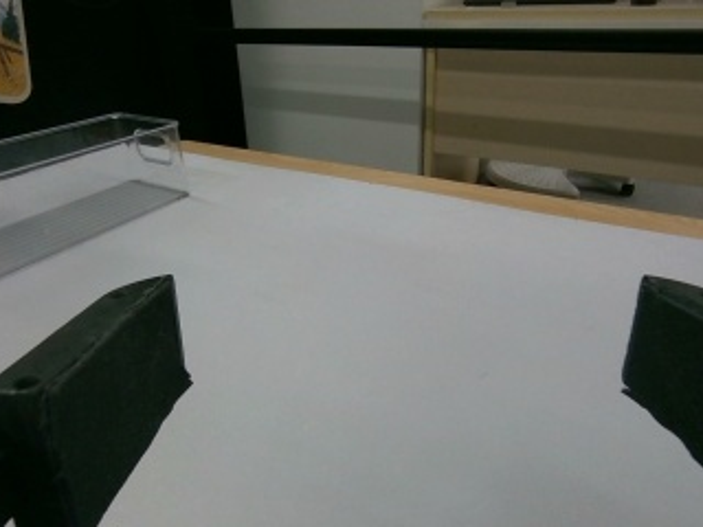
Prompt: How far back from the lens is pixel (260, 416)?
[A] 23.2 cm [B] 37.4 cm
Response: [A] 23.2 cm

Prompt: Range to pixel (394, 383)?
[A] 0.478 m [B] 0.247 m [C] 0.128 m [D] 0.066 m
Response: [B] 0.247 m

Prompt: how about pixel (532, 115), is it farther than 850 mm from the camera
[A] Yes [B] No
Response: [A] Yes

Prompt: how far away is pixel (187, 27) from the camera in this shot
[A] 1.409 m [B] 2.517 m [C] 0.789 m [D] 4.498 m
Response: [A] 1.409 m

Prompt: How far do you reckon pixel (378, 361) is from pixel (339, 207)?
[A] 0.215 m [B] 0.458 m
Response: [A] 0.215 m

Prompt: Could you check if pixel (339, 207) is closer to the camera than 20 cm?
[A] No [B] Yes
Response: [A] No

